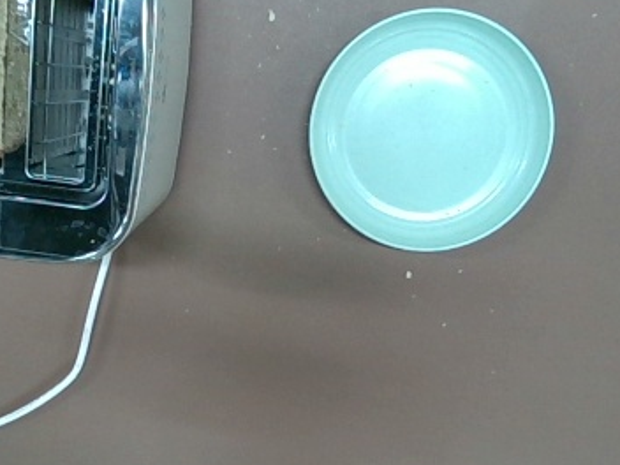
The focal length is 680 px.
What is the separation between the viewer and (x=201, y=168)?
593 millimetres

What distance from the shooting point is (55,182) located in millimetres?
408

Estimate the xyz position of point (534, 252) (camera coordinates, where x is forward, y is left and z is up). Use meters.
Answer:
(0.623, -0.196, -0.018)

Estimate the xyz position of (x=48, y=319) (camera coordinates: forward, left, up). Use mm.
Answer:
(617, 245, -82)

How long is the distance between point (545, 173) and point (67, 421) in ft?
1.63

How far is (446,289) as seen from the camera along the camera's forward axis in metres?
0.63

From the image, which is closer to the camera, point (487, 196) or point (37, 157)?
point (37, 157)

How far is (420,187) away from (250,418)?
0.876 ft

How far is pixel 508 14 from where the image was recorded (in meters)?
0.58

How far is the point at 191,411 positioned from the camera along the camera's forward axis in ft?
2.11

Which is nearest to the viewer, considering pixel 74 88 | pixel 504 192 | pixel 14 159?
pixel 14 159

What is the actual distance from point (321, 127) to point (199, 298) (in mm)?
190

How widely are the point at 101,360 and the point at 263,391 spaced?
0.16 metres

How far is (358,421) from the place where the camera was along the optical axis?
25.63 inches

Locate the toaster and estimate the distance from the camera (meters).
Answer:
[136,20], 0.391 meters

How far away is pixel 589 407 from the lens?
2.155ft

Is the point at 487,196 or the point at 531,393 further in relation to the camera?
the point at 531,393

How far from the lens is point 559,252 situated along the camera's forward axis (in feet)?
2.05

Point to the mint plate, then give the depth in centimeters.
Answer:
(432, 125), 58.7 centimeters
